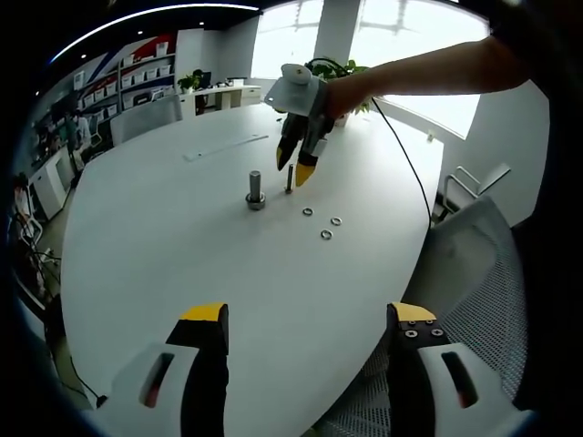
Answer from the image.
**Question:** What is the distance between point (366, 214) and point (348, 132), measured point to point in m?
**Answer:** 0.610

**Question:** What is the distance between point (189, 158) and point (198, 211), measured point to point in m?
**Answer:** 0.253

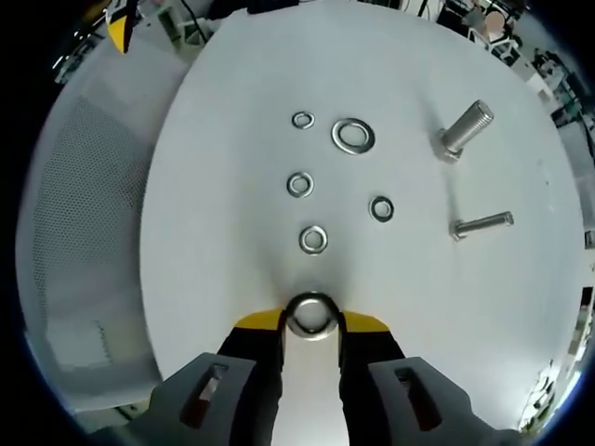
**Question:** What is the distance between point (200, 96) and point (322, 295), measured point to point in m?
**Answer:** 0.226

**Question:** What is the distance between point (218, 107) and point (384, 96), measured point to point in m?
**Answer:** 0.159

